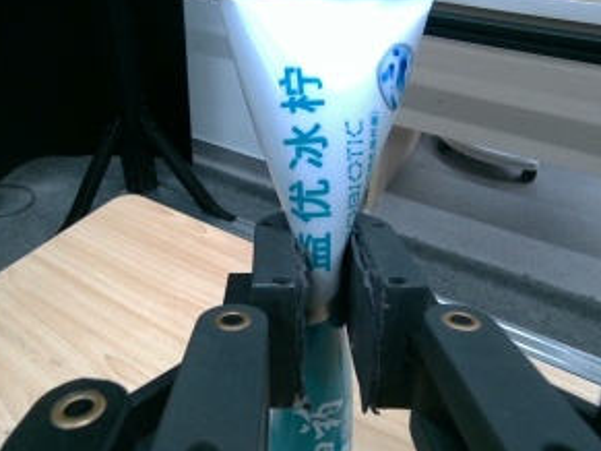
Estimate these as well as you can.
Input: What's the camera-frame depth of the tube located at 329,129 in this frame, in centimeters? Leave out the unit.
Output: 8.2
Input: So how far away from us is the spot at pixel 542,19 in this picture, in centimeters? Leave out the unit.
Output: 97.0
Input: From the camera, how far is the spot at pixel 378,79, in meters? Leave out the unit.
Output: 0.081
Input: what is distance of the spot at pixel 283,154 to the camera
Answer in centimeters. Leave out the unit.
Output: 8.5
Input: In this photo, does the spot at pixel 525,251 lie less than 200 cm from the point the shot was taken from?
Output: Yes
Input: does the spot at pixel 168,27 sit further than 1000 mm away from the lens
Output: Yes
